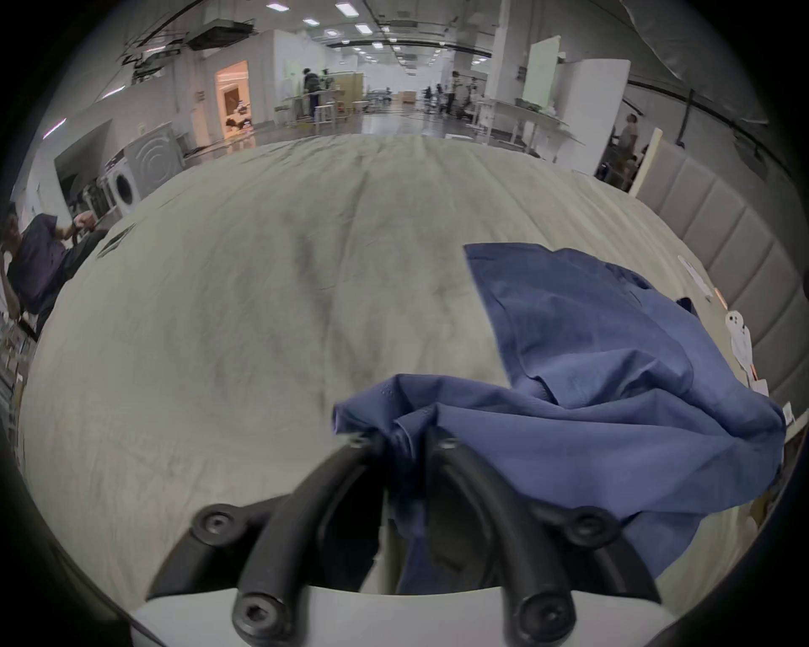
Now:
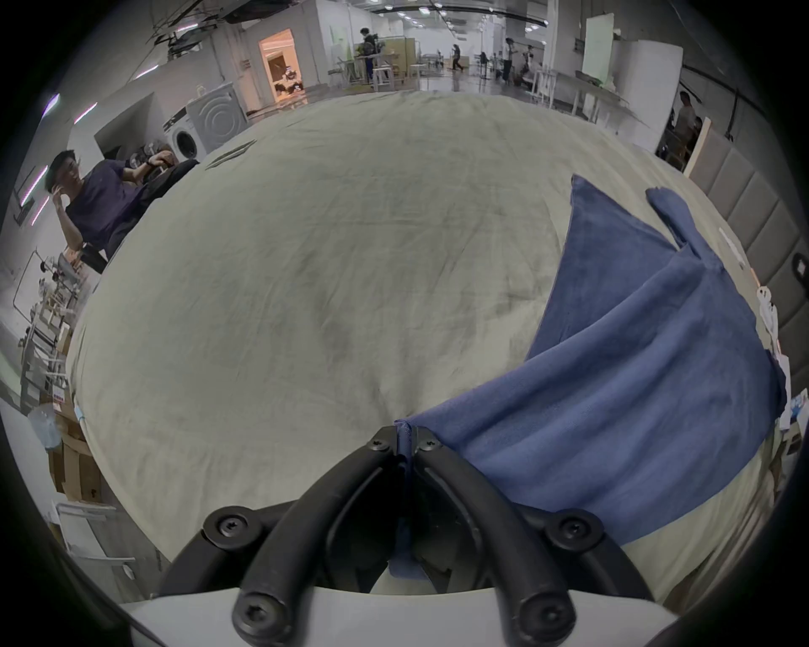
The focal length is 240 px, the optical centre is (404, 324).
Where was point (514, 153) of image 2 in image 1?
[337, 240]
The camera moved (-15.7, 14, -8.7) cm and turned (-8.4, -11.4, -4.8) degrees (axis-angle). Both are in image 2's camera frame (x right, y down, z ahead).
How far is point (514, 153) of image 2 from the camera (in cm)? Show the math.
In image 1: (337, 240)
Lens distortion: too large to triangulate
Estimated depth ≈ 24.5 cm
